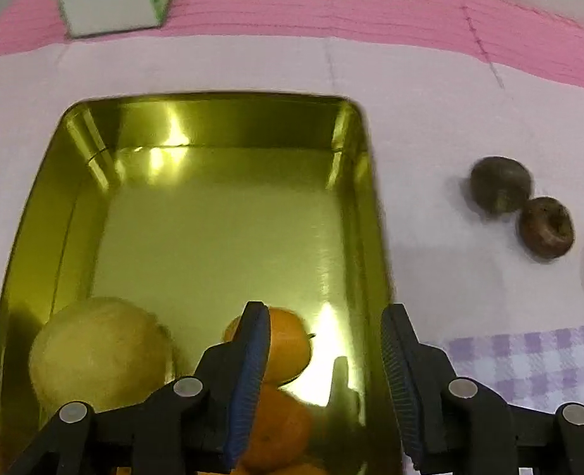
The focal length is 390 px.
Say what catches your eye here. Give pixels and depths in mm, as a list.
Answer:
- gold tin [220,201]: 217 mm
- yellow-green fruit [100,353]: 125 mm

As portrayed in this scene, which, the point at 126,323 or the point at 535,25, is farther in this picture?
the point at 535,25

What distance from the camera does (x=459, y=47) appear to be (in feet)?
0.979

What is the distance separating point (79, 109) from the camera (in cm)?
18.9

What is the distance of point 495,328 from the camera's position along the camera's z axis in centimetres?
19.0

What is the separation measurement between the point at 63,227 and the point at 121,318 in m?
0.092

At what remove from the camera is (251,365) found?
0.093 m

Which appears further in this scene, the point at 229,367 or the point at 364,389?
the point at 364,389

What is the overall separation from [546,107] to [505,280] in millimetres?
182

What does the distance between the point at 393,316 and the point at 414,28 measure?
30.2 cm

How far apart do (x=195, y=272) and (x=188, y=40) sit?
0.200 m

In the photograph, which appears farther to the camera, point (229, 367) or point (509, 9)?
point (509, 9)

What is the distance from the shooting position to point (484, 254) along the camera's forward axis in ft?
0.690

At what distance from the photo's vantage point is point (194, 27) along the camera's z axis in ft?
0.961

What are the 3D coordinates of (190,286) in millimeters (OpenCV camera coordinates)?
(-52, 25, 195)

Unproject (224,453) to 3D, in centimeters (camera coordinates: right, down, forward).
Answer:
(-1.4, 4.2, 6.7)

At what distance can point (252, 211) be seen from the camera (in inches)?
8.49

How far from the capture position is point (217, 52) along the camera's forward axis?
27.8cm
